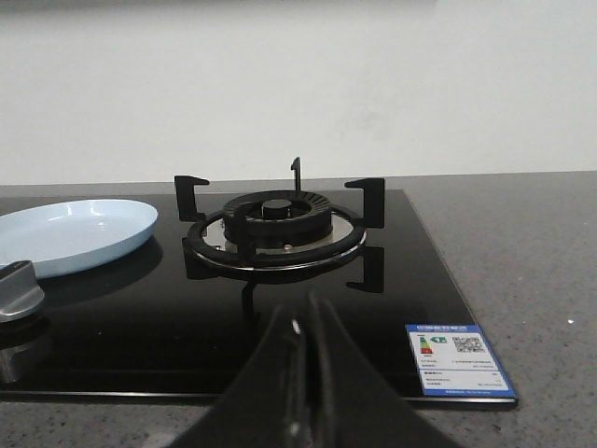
What's the as-the-crow-flies distance from the spot at <258, 370> to the energy label sticker at <457, 359>? Best guess: 212 mm.
Between the spot at <258, 370> and the energy label sticker at <457, 359>, which is nearer the lens? The spot at <258, 370> is in front.
Quick one: depth of the spot at <383, 157>? About 718 mm from the camera.
Q: distance between the spot at <155, 64> and the spot at <383, 157>? I get 375 mm.
camera to the spot at <520, 26> distance pls About 646 mm.
Depth reading at the spot at <395, 60>? 670 mm or so.
If I'm looking through this camera, how far away is the spot at <155, 64>? Close to 695 mm.
How far does the spot at <25, 18> sit from the spot at <520, 26>? Close to 715 mm.
